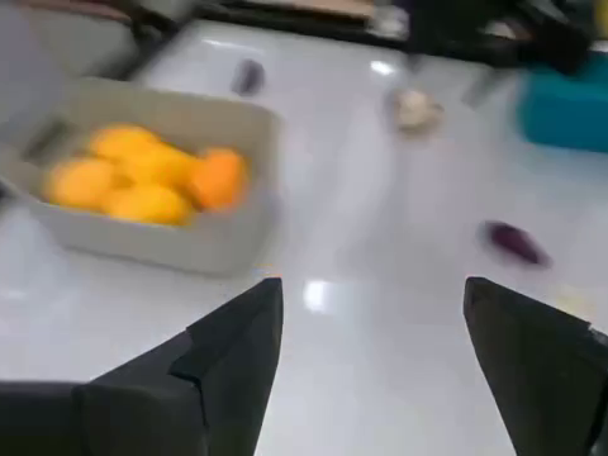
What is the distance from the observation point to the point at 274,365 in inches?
3.83

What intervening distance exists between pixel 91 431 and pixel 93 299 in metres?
0.329

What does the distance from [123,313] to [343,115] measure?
337 mm

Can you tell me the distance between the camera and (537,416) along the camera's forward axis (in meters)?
0.071

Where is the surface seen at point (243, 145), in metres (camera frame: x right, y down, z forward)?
(-0.056, -0.078, 0.393)

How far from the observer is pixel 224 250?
1.037ft

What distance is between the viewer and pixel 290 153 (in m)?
0.459

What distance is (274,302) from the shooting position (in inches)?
3.70

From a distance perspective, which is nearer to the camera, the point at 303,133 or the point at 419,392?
the point at 419,392

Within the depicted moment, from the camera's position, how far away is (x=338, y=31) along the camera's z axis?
2.139ft

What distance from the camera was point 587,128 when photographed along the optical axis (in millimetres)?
447

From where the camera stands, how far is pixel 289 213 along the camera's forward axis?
0.398m

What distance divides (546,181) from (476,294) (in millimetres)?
419

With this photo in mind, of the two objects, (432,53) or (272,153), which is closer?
(272,153)

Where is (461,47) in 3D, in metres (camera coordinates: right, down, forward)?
(0.245, -0.281, 0.619)

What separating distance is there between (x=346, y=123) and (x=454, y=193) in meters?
0.161

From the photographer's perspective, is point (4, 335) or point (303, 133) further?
point (303, 133)
